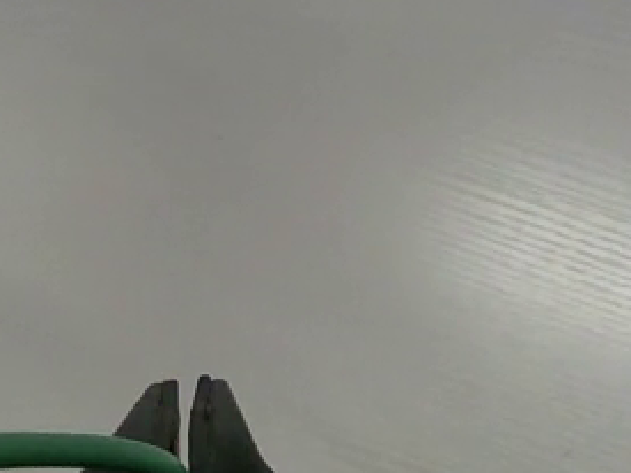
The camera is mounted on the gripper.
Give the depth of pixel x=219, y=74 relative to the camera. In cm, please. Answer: 37.6 cm
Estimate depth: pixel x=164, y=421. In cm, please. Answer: 12.2 cm
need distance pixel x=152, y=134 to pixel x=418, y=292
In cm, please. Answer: 12.6 cm
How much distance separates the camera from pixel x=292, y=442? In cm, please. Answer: 34.2 cm
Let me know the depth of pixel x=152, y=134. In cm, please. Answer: 37.3 cm
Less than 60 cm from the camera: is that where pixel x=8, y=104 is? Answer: Yes
